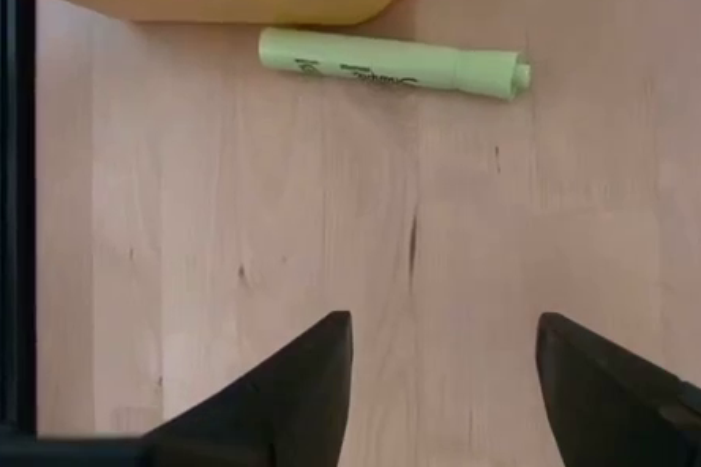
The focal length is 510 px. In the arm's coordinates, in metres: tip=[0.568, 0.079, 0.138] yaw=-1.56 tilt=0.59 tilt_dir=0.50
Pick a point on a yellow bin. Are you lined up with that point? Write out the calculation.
Yellow bin: pixel (330, 0)
Spot straight below the gripper: (505, 345)
Error right in the image ~ -0.058 m
Error up in the image ~ 0.133 m
Image right, in the arm's axes = (cos(yaw), sin(yaw)) = (cos(-1.56), sin(-1.56)) = (0.011, -1.000)
Image up, in the arm's axes = (-sin(yaw), cos(yaw)) = (1.000, 0.011)
Move = error right * image right + error up * image up = -0.058 * (0.011, -1.000) + 0.133 * (1.000, 0.011) = (0.132, 0.059) m
New position = tip + move = (0.568, 0.079) + (0.132, 0.059) = (0.700, 0.138) m
Length of the move = sqrt(0.132**2 + 0.059**2) = 0.145 m
Lined up (within 0.02 m)? 0.145 >= 0.02, so no
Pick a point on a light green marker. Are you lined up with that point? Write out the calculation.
Light green marker: pixel (491, 73)
Spot straight below the gripper: (505, 345)
Error right in the image ~ 0.000 m
Error up in the image ~ 0.106 m
Image right, in the arm's axes = (cos(yaw), sin(yaw)) = (cos(-1.56), sin(-1.56)) = (0.011, -1.000)
Image up, in the arm's axes = (-sin(yaw), cos(yaw)) = (1.000, 0.011)
Move = error right * image right + error up * image up = 0.000 * (0.011, -1.000) + 0.106 * (1.000, 0.011) = (0.106, 0.001) m
New position = tip + move = (0.568, 0.079) + (0.106, 0.001) = (0.674, 0.080) m
Length of the move = sqrt(0.106**2 + 0.001**2) = 0.106 m
Lined up (within 0.02 m)? 0.106 >= 0.02, so no
